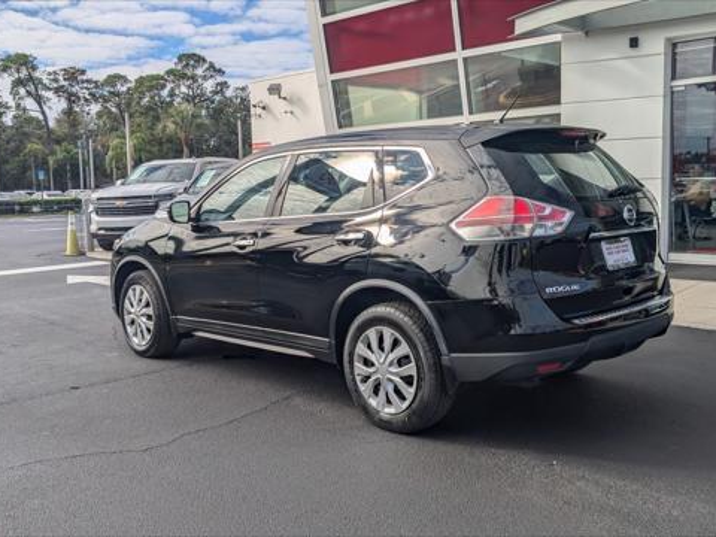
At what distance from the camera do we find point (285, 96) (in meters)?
26.1

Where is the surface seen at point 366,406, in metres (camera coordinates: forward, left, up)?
(4.51, -0.05, -0.81)

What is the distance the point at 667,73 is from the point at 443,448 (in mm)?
8534

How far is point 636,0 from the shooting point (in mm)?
9574

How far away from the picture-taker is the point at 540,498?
3.53 m

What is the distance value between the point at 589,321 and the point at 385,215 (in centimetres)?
126

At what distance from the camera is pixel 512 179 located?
4.05 meters

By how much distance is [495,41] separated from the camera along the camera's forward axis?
1267 cm

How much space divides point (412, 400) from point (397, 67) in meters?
10.9

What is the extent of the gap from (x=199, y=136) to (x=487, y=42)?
58.7 m

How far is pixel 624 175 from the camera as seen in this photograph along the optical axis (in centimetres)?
466

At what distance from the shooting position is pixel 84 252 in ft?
49.5

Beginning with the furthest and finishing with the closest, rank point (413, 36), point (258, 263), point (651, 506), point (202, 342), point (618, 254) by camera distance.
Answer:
point (413, 36), point (202, 342), point (258, 263), point (618, 254), point (651, 506)

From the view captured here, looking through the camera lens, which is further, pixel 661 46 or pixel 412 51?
pixel 412 51

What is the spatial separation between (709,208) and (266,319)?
8002mm

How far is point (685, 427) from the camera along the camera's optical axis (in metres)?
4.39

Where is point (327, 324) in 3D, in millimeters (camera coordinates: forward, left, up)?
(4694, 185, -340)

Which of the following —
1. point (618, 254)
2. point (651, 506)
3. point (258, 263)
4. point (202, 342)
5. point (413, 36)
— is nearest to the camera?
point (651, 506)

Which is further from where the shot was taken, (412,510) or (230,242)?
(230,242)

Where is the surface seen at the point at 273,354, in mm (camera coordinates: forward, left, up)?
(6409, 696, -709)

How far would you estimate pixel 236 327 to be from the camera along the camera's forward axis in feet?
17.7

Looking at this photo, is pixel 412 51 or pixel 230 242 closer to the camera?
pixel 230 242

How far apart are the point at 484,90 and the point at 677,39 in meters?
3.38
